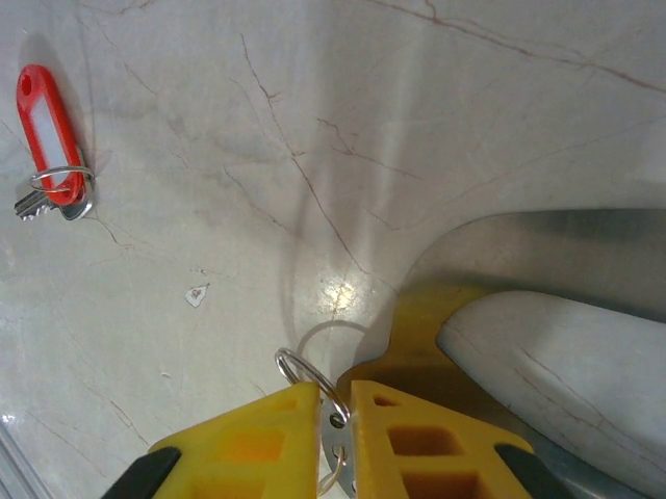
the table at <468, 104> z-depth:
7.4 cm
the red key at <46, 133> z-depth:
13.7 cm
real distance the red key at <46, 133> to the table at <468, 104>:
13.7 cm
